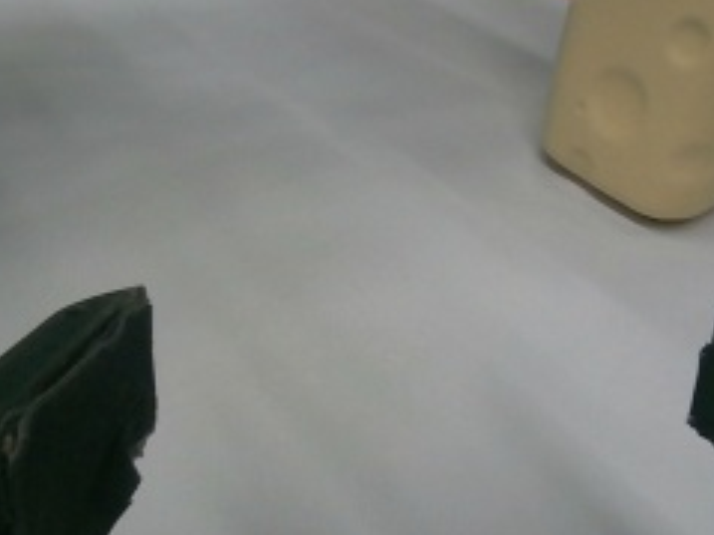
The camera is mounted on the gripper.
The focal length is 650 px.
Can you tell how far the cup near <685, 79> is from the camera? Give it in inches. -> about 9.0 inches
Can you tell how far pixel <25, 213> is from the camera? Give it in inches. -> about 10.5 inches
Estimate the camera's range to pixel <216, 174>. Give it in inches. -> about 11.4 inches
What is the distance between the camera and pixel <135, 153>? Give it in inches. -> about 11.8 inches
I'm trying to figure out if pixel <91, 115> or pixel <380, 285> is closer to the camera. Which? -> pixel <380, 285>
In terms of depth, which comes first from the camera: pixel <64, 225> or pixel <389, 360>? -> pixel <389, 360>
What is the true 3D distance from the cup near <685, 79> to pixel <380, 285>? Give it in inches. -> about 5.1 inches
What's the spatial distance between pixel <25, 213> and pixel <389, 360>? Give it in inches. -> about 6.4 inches
